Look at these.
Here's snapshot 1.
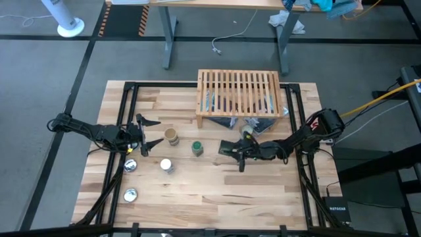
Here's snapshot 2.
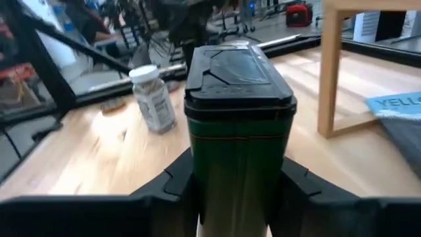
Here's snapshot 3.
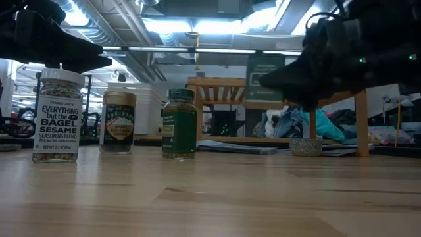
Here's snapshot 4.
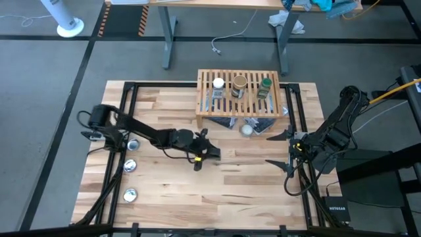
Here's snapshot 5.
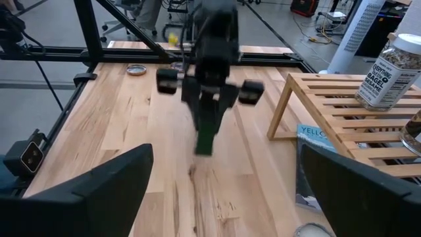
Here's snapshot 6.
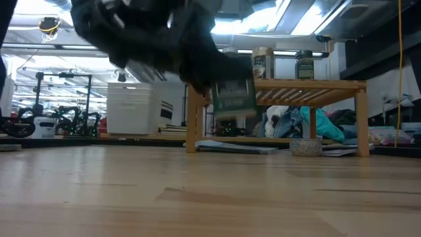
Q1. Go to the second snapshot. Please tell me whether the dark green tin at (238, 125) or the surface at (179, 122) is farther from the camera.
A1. The surface at (179, 122) lies farther out.

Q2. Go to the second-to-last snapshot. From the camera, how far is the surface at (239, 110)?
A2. The camera is 581 millimeters from the surface at (239, 110).

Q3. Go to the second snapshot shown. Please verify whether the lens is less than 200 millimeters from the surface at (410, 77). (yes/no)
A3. No

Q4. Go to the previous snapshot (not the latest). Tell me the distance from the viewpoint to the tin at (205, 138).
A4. Close to 336 millimeters.

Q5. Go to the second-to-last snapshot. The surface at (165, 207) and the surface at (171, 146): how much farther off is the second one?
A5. 101 millimeters more distance.

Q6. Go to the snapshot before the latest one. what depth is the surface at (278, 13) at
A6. 4104 millimeters or so.

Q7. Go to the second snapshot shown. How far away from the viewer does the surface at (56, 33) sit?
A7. Somewhere near 481 millimeters.

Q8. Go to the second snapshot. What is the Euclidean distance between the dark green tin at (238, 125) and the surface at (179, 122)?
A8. I'd say 333 millimeters.

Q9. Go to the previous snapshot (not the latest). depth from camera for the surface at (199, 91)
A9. Depth: 356 millimeters.

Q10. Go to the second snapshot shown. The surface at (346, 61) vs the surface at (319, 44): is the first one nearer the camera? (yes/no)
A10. Yes

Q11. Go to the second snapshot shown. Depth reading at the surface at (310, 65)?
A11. That's 498 millimeters.

